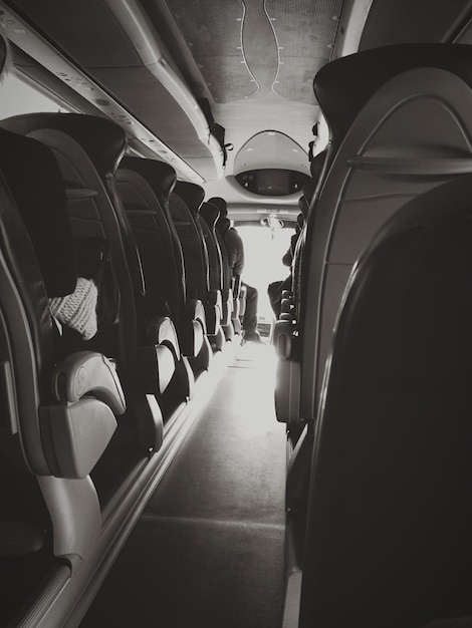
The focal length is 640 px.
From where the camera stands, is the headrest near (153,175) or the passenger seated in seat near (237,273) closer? The headrest.
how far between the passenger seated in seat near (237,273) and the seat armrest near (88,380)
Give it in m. 3.43m.
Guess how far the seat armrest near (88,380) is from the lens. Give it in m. 1.34m.
